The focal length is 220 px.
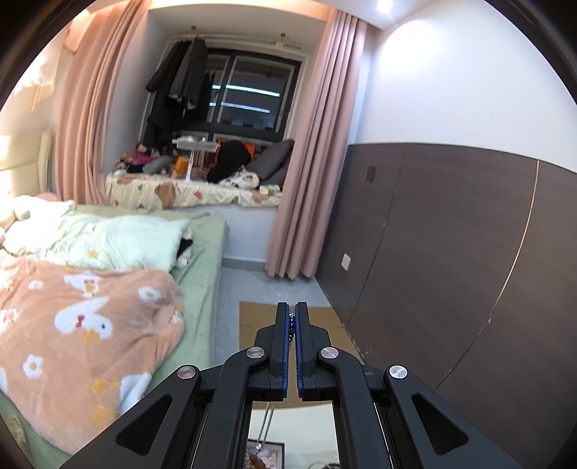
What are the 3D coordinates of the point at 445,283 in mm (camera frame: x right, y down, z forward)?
(584, 123, 684)

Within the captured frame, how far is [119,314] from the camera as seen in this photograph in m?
0.39

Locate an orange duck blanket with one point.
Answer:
(83, 336)

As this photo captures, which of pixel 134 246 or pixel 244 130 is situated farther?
pixel 244 130

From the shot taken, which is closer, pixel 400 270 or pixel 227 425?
pixel 227 425

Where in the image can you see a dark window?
(252, 97)

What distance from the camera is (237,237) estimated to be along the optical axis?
1.69m

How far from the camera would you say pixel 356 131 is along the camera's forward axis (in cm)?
149.1

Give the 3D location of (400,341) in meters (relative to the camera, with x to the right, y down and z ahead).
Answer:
(0.495, 0.406, 0.858)

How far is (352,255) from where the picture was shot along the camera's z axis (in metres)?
1.39

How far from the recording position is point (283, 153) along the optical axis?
1.74 meters

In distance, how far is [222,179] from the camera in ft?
5.56

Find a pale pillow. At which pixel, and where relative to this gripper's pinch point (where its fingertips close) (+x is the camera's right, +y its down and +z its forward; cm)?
[133, 245], offset (-57.0, -5.6, 53.5)

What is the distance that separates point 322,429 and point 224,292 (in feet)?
4.01

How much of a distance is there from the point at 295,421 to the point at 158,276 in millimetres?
560

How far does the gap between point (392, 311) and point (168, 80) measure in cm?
229.8

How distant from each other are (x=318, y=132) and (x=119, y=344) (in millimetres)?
1544

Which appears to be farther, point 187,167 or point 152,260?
point 187,167

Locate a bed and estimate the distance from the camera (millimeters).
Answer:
(202, 248), 995 millimeters

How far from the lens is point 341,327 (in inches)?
52.99

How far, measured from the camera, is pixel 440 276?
2.333 ft
